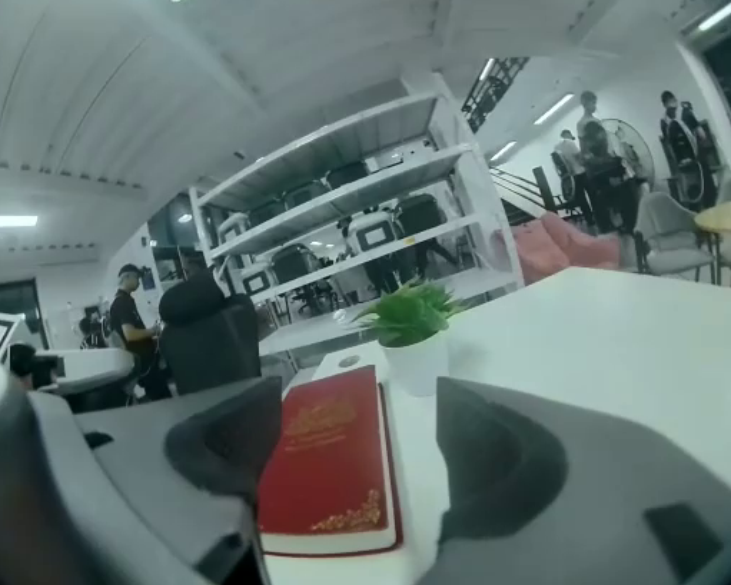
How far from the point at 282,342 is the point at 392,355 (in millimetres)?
1378

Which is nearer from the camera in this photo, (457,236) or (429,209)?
(429,209)

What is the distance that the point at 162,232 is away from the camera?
3.761 metres

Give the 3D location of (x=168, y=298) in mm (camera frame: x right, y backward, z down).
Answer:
(-773, -665, 37)

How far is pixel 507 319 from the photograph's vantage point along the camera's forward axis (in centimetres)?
44.0

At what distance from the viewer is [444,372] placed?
0.307m

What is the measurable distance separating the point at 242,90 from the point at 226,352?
6.441 feet

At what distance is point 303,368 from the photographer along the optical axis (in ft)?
6.816

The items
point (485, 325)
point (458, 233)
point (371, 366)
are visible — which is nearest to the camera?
point (371, 366)

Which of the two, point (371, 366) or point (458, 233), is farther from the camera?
point (458, 233)

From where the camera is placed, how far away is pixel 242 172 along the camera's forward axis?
1198 mm

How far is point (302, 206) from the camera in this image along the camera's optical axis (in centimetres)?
120.6

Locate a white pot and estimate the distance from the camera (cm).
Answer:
[416, 366], 28.9 cm

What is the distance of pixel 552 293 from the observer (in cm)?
44.1

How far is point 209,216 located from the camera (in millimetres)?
5364

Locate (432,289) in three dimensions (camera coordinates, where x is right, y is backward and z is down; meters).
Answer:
(0.100, -0.315, -0.004)

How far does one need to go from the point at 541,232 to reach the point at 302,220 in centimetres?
186.3

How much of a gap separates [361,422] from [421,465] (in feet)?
0.271
